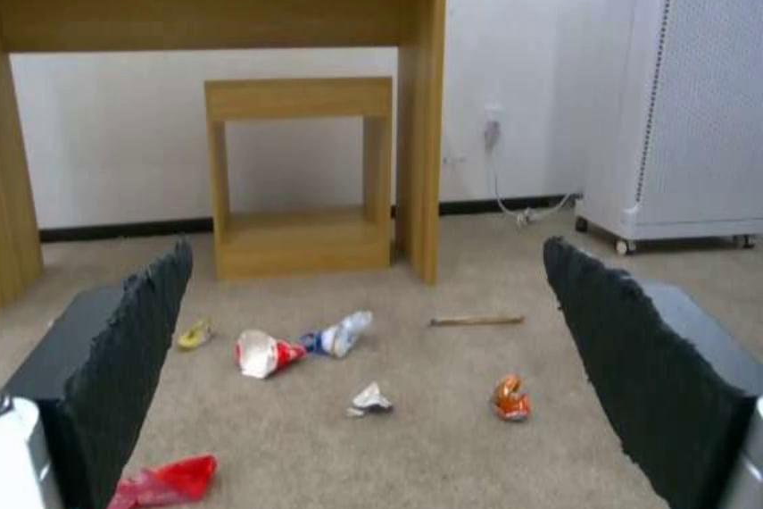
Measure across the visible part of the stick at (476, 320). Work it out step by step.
Actual size ~ 25.9 cm
Endpoints: (430, 322), (524, 319)
Apparent size = sqrt((524 - 430)**2 + (322 - 319)**2) = 94 px
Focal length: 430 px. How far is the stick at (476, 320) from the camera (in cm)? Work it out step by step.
Distance = focal length * actual size / apparent size = 430 * 25.9 / 94 = 118.5 cm
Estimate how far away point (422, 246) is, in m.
1.385
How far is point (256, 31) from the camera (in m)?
1.443
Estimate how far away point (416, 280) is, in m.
1.395
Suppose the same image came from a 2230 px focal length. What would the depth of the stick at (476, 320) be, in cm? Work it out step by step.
Distance = focal length * actual size / apparent size = 2230 * 25.9 / 94 = 614.4 cm
